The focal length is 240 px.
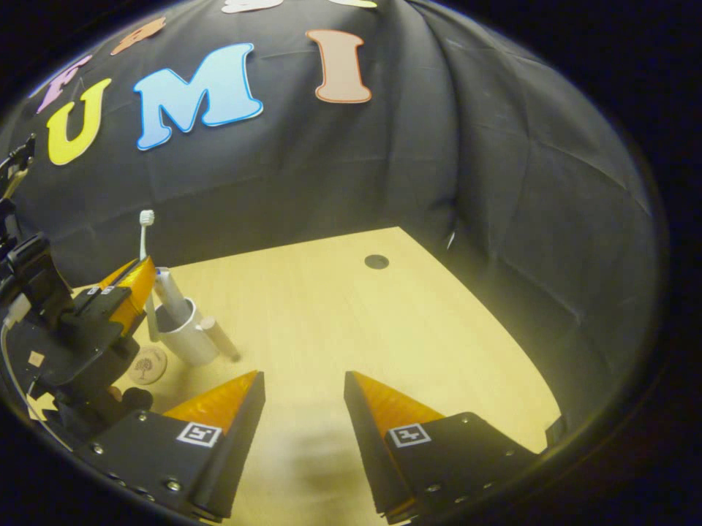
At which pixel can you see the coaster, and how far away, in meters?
[148, 364], 0.237 meters

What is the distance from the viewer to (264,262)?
47.6cm

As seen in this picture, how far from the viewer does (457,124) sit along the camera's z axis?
463mm

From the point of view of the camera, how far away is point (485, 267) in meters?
0.552

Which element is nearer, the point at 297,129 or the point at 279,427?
the point at 279,427

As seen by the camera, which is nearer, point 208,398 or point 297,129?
point 208,398

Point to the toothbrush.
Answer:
(143, 237)

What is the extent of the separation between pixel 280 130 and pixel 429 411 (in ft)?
1.841

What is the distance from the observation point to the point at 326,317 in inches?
13.94

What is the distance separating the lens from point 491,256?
1.717 ft

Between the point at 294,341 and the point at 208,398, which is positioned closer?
the point at 208,398

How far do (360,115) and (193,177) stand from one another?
0.426 meters

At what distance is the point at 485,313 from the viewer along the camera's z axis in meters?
0.351

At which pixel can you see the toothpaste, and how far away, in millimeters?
(169, 292), 218 millimeters

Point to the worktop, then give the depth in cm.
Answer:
(351, 322), 34.4 cm

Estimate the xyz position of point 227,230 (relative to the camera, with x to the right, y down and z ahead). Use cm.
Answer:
(-29.8, -9.3, 50.3)

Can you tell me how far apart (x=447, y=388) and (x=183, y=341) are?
0.352 m

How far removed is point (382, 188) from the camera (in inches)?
22.72

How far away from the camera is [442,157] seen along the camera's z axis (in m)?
0.541

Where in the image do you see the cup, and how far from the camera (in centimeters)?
(189, 337), 23.0 centimeters

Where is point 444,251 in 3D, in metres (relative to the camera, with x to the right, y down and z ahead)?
(0.308, -0.043, 0.722)

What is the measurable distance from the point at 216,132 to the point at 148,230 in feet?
1.075
